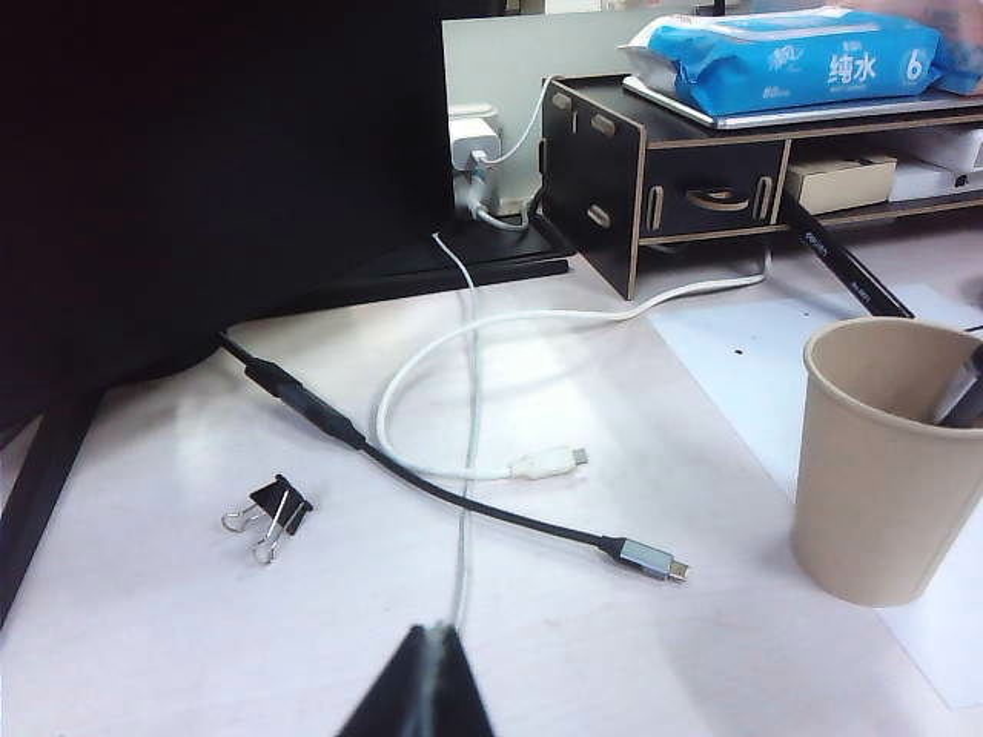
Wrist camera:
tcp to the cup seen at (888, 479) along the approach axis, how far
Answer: 12.4 centimeters ahead.
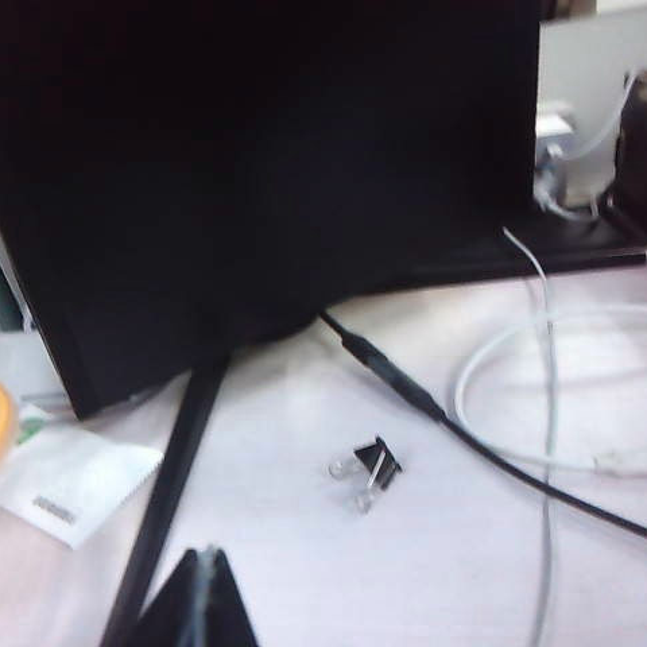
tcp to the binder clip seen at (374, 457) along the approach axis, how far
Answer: 17.5 centimeters ahead.
